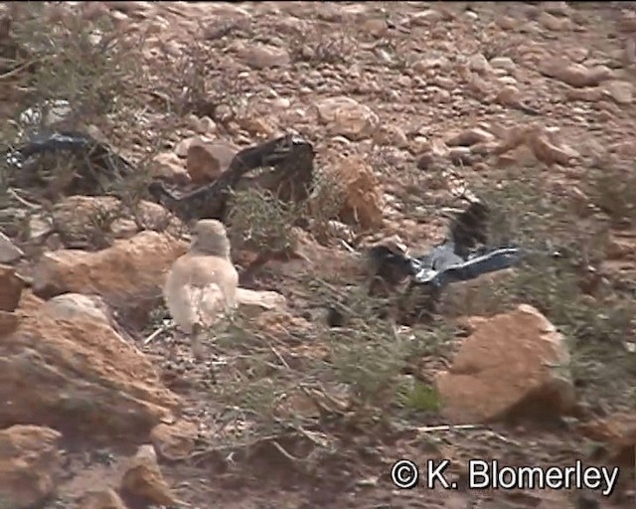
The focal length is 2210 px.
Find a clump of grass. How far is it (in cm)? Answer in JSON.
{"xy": [75, 64], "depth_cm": 303.4}
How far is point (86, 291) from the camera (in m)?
2.59
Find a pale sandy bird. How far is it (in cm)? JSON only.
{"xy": [202, 282], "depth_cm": 254.4}
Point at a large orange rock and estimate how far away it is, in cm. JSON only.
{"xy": [112, 270], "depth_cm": 263.7}
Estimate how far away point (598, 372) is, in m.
2.47
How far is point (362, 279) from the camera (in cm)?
267.6
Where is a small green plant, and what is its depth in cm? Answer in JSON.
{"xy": [417, 396], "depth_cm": 244.4}
